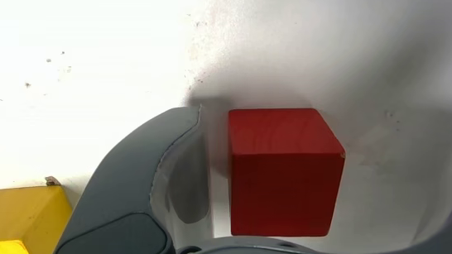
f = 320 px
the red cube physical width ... 40 mm.
